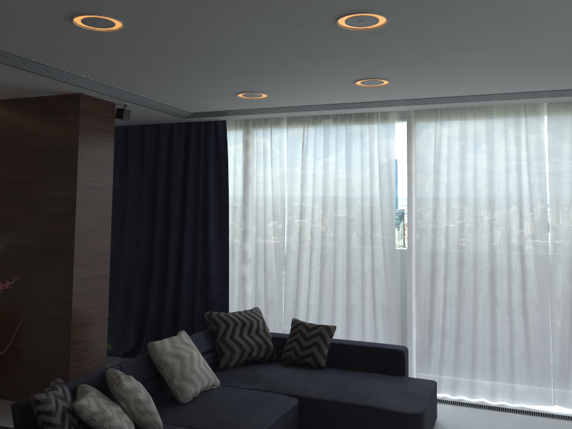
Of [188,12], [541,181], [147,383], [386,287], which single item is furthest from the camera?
[386,287]

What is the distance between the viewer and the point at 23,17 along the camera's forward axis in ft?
9.22

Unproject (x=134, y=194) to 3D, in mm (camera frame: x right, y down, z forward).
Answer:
(-1684, -229, 6371)

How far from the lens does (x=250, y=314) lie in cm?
508

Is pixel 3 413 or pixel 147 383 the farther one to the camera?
pixel 3 413

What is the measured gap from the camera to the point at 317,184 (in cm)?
571

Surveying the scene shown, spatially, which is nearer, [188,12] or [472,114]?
[188,12]

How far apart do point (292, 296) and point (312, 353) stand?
106 centimetres

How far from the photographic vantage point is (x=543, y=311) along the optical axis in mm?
4915

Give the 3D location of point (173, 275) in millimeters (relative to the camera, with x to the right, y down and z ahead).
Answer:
(-1202, 644, 6163)

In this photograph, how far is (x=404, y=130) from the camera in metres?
5.49

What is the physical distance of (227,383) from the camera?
442 cm

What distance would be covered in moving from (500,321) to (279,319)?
2.06 meters

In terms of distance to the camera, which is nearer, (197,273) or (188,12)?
(188,12)

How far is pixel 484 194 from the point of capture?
512 centimetres

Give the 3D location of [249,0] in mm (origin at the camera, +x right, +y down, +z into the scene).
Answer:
(-165, -978, 2565)

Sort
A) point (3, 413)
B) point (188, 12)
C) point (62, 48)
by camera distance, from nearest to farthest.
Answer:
point (188, 12) < point (62, 48) < point (3, 413)

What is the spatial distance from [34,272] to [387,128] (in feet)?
11.1

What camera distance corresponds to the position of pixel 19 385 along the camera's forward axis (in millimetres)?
4831

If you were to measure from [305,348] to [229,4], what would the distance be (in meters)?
3.09

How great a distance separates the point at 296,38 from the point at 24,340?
3.45m

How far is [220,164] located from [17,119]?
2.00 meters

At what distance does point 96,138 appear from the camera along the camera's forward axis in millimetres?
4843
